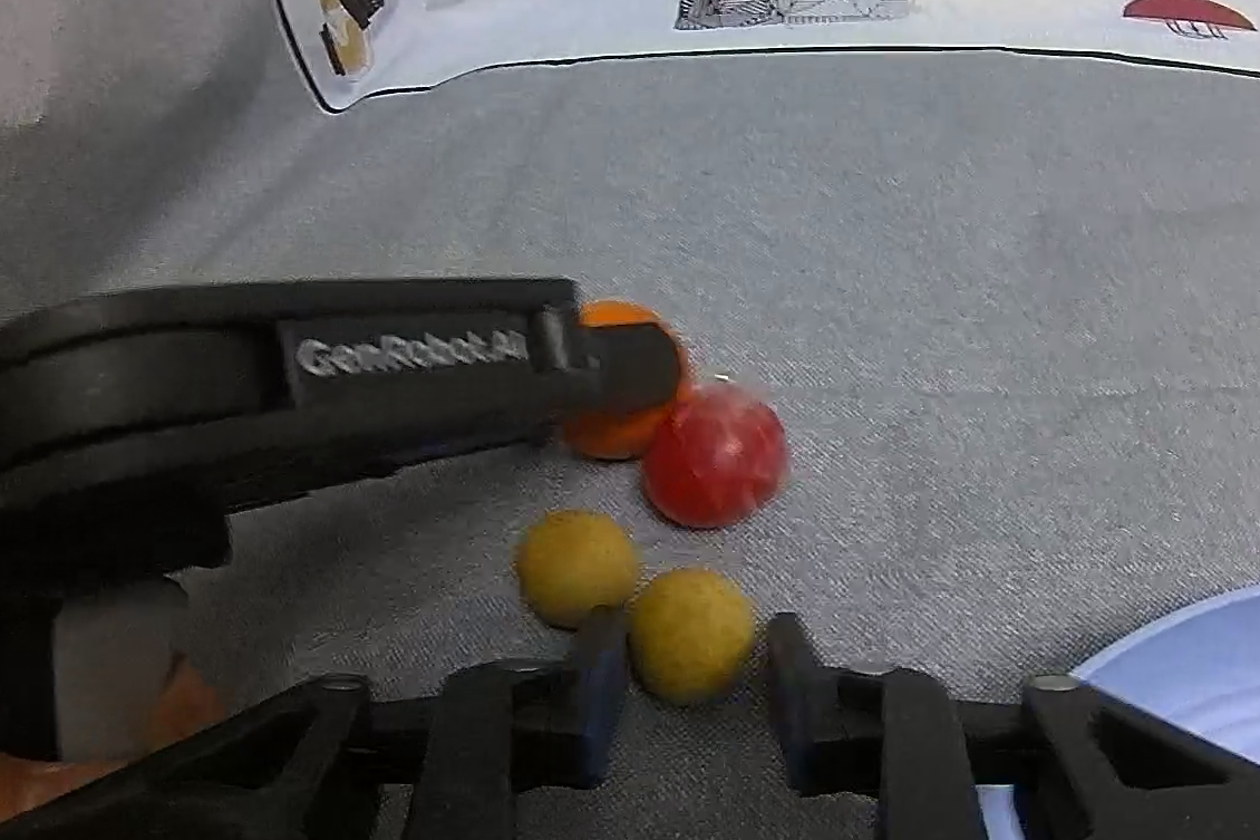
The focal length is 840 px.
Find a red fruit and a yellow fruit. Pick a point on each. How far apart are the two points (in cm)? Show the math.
Red fruit: pixel (715, 459), depth ≈ 18.5 cm
Yellow fruit: pixel (579, 565), depth ≈ 17.3 cm
Offset in the image plane ≈ 3.6 cm
Depth offset = 18.5 - 17.3 = 1.2 cm
Distance = √(offset in the image plane² + depth offset²) = √(3.6² + 1.2²) = 3.8 cm
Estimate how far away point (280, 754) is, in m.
0.079
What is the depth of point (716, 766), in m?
0.157
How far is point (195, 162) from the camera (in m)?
0.307
